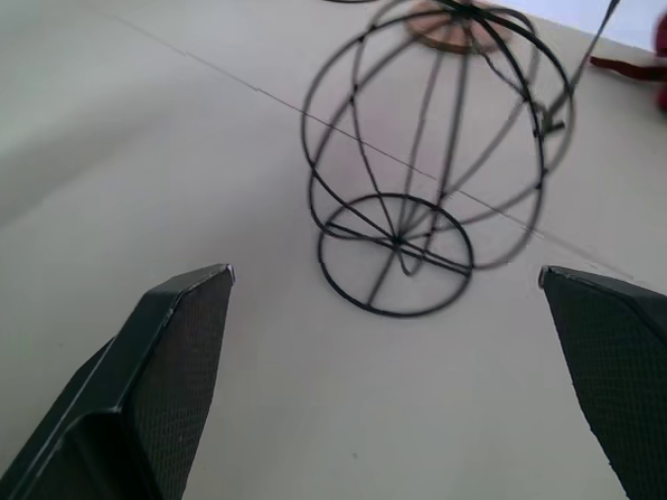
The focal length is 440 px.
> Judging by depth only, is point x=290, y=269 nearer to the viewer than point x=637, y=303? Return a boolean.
false
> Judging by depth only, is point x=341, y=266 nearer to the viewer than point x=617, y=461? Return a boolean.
false
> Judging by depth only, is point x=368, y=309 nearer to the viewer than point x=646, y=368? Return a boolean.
false
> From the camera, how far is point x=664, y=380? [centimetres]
roughly 6.5 centimetres
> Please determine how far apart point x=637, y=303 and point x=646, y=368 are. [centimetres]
roughly 1.1 centimetres
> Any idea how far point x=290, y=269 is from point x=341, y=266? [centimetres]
roughly 3.6 centimetres
